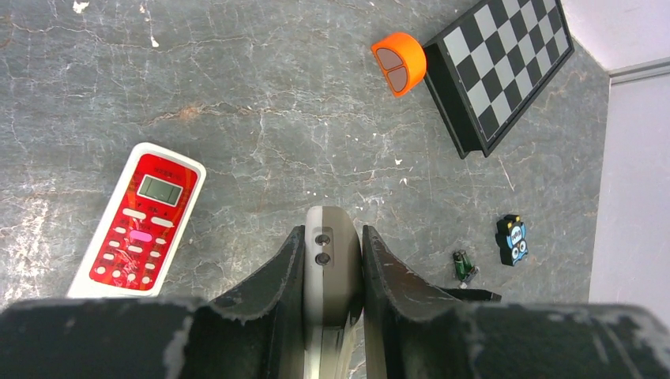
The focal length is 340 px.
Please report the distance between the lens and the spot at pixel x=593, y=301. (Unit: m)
~0.732 m.
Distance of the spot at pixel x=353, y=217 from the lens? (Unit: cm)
~36.8 cm.
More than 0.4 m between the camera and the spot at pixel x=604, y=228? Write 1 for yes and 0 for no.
1
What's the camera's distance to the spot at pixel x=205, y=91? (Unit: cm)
~28.2 cm.
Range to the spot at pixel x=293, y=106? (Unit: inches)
~12.8 in.
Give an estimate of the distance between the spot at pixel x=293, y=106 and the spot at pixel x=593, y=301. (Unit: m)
~0.787 m.
